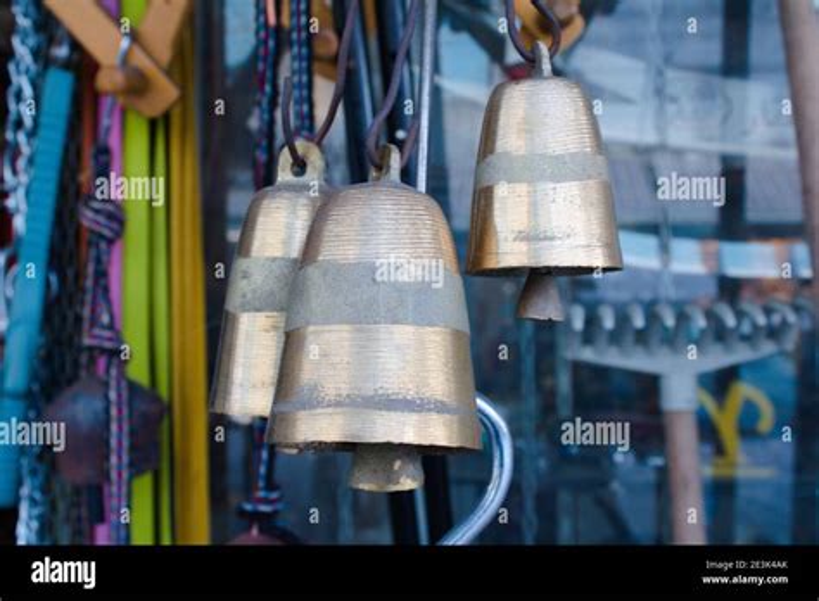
- depth at the bell clapper at (386, 468): 76.7 centimeters
- the brass bell at (379, 335) to point (427, 291) dist: 3.2 centimeters
- the brass bell at (379, 335) camera depth: 74.5 centimeters
- Euclidean distance the bell clapper at (386, 468) to point (355, 199): 12.6 centimeters
- point (477, 251) depth estimate: 82.2 centimeters
- distance from camera to point (482, 201): 82.1 centimeters
- point (427, 291) camera range: 75.5 centimeters
